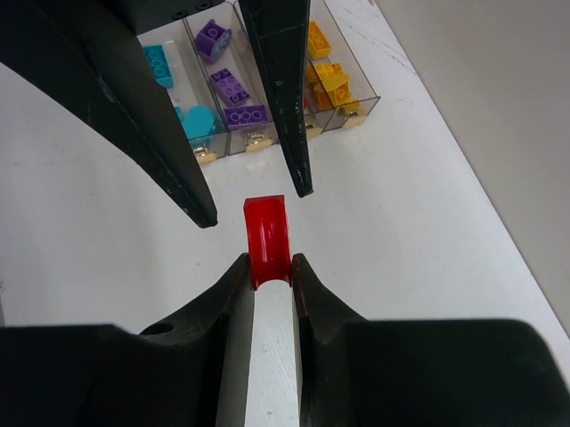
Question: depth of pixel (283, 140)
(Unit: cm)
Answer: I'd estimate 12 centimetres.

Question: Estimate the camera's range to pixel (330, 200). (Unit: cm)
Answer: Its depth is about 52 centimetres.

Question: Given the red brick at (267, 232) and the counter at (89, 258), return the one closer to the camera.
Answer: The red brick is in front.

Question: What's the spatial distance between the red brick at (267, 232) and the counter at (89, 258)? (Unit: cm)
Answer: Looks like 37 centimetres.

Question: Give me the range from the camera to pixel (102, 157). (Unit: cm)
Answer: Its depth is about 47 centimetres.

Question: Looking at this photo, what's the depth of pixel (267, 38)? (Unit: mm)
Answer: Pixel (267, 38) sits about 93 millimetres away.

